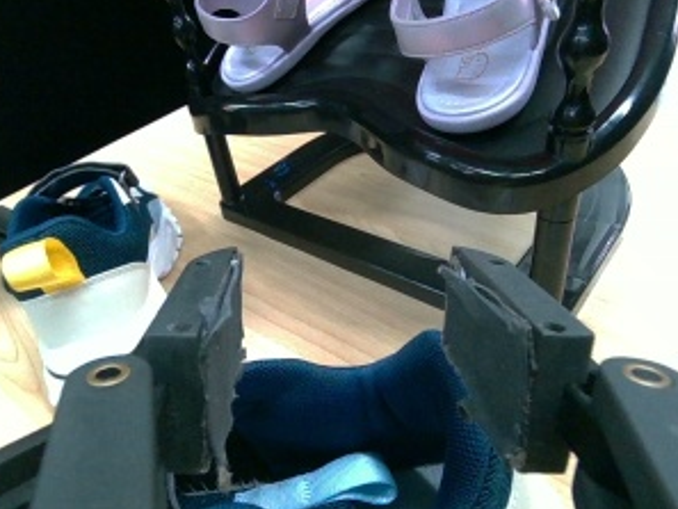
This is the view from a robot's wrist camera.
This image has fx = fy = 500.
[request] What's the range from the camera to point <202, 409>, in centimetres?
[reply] 7.1 centimetres
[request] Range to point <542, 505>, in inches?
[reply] 8.0 inches
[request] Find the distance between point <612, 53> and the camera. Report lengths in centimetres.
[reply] 22.5 centimetres
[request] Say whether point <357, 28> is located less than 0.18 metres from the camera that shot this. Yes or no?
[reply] no
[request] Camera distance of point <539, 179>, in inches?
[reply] 8.1 inches
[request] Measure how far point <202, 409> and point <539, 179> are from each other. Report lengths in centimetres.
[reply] 17.7 centimetres
